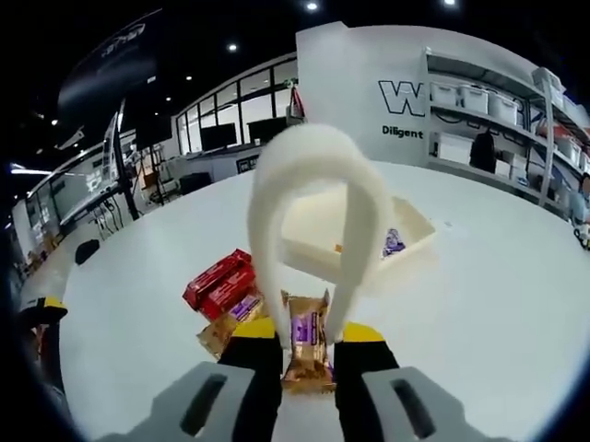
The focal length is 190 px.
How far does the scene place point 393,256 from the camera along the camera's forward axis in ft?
0.645

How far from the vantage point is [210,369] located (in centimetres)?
5.1

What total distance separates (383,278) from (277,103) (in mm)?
3739

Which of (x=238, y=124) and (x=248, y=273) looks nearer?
(x=248, y=273)

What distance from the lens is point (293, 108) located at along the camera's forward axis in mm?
2227

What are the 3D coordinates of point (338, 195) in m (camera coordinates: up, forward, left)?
(0.067, 0.357, -0.061)

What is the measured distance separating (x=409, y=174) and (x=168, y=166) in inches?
196.25

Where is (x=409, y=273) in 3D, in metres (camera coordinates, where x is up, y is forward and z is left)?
(-0.051, 0.204, -0.123)

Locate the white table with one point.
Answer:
(479,305)

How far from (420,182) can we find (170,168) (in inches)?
196.48

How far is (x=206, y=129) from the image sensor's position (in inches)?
86.14

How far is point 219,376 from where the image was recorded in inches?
1.95

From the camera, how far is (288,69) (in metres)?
2.553

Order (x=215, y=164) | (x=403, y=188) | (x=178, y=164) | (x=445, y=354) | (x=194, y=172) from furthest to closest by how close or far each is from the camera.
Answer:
1. (x=178, y=164)
2. (x=194, y=172)
3. (x=215, y=164)
4. (x=403, y=188)
5. (x=445, y=354)

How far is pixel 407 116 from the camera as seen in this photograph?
5.649 feet

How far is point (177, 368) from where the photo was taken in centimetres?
11.0

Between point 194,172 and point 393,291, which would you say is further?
point 194,172

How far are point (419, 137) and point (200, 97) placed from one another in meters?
5.133
